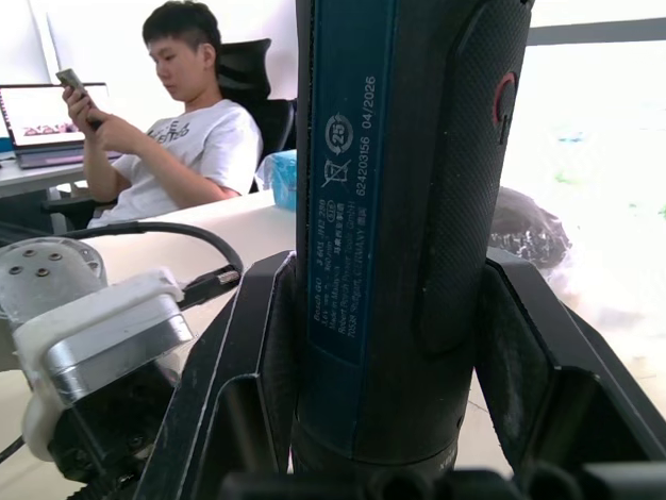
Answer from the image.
### What's the depth of pixel <508, 222> in this frame?
about 16.8 in

### So how far away from us is pixel <528, 277> in this picture?
about 2.8 in

### how about pixel <53, 417>, is it farther than 10 in from the camera
(yes/no)
no

### Can you tell how far pixel <273, 164> is from the camera?
about 28.5 in

### If you measured from the camera, would pixel <376, 419> or pixel <180, 168> be closer?
pixel <376, 419>

### Between pixel <528, 277> and pixel <180, 168>, how far is it?
about 41.0 in

### What's the camera's distance to pixel <387, 331>?
about 2.7 in

